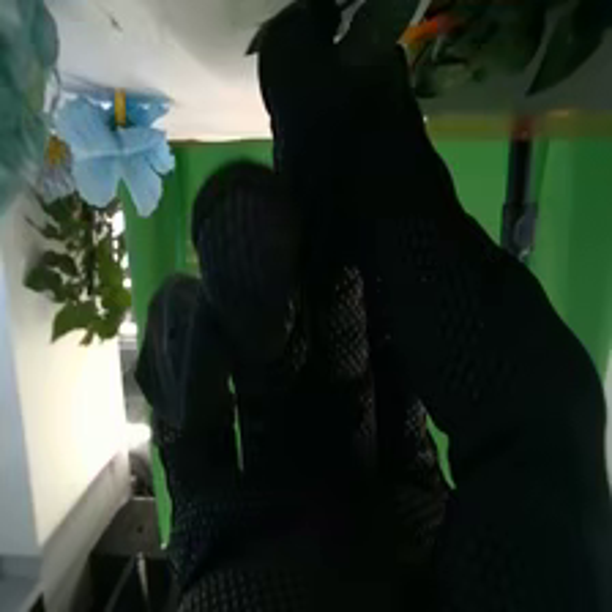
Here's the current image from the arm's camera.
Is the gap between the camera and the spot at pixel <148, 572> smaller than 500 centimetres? yep
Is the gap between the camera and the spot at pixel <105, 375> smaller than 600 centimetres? yep
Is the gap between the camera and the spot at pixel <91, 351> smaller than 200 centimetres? nope
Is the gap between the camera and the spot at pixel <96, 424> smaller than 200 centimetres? nope
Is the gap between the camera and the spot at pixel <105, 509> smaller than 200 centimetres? nope
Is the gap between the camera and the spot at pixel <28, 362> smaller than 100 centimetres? nope
